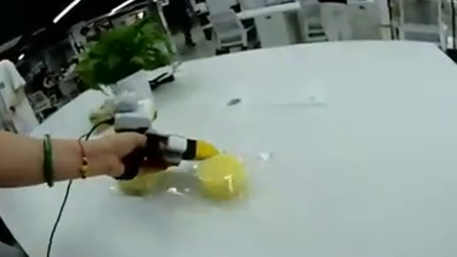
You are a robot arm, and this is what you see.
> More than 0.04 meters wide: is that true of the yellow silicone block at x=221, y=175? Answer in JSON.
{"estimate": true}
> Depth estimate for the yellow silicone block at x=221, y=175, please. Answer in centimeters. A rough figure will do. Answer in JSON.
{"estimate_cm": 38}
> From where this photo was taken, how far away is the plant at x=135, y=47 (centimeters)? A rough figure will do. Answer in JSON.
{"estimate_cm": 83}
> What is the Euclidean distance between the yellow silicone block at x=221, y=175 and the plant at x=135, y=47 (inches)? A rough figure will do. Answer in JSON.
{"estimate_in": 27}
